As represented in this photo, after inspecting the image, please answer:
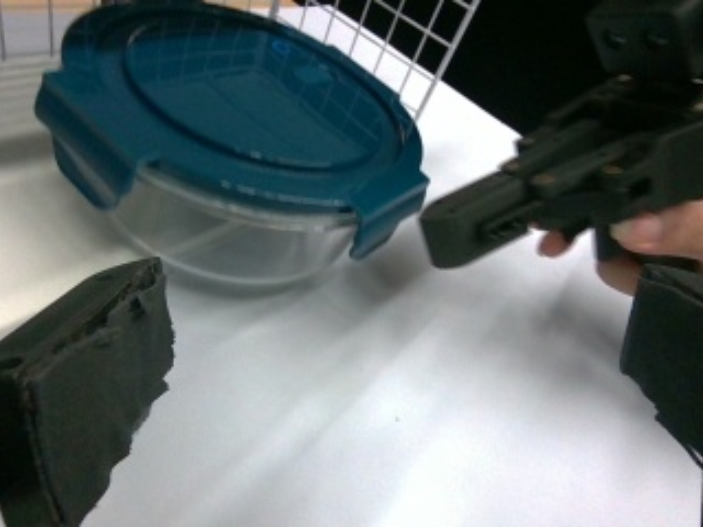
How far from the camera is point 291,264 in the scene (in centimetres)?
19.9

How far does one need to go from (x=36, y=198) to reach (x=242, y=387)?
0.393 feet

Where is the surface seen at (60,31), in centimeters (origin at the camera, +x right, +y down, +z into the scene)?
(-18.5, -14.8, 29.9)

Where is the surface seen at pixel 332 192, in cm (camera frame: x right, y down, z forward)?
(-0.7, -2.8, 18.7)

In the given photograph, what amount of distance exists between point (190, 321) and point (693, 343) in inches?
7.07

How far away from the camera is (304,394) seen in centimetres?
20.2

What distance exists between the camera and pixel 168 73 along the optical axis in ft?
0.685

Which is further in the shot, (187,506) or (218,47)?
(218,47)

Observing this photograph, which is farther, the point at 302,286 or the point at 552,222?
the point at 302,286

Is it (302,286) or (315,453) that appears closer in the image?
(315,453)

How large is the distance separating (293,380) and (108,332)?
149mm

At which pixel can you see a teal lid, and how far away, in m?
[238, 104], 0.211 m

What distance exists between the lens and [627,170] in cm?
16.2

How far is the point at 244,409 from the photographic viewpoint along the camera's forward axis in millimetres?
187

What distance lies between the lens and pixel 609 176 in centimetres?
16.3

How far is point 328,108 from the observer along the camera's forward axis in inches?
9.30

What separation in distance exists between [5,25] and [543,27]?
2.052ft

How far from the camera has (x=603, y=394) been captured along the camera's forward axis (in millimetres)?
274
